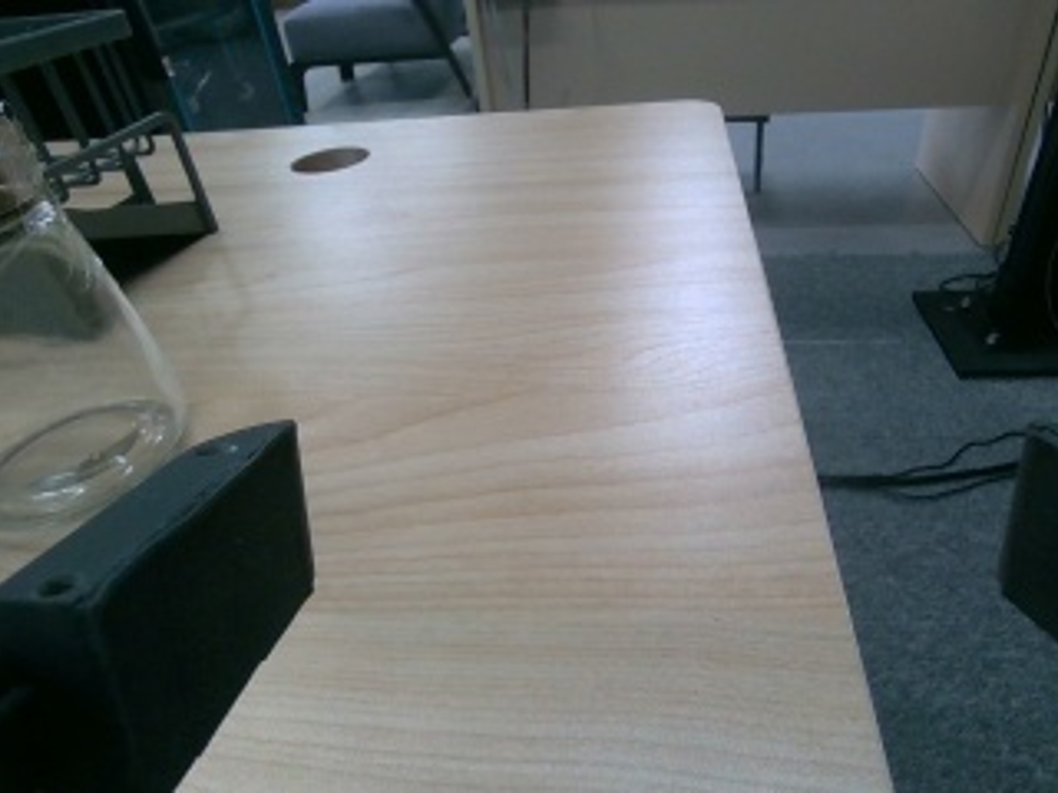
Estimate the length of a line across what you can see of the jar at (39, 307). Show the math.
Physical size ~ 9.5 cm
Edge pixels: (39, 170), (39, 523)
Apparent size = 523 - 170 = 353 px
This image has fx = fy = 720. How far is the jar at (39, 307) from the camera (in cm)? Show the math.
Distance from the camera = focal length * physical size / apparent size = 720 * 9.5 / 353 = 19.4 cm
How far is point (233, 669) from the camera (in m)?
0.07
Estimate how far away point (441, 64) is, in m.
3.57
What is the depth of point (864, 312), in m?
1.48
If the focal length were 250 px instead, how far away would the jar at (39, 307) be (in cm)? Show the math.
Distance from the camera = focal length * physical size / apparent size = 250 * 9.5 / 353 = 6.7 cm
